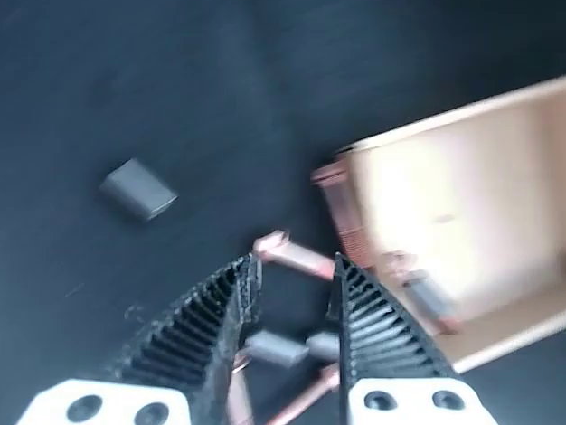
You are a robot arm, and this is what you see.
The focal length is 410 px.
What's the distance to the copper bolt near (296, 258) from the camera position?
28.6 cm
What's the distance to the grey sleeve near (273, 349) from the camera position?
28.2 cm
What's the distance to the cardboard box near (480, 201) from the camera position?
32.5 cm
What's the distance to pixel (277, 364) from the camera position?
29.4 cm
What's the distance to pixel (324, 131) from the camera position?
30.2 cm
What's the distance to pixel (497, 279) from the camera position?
32.8 cm
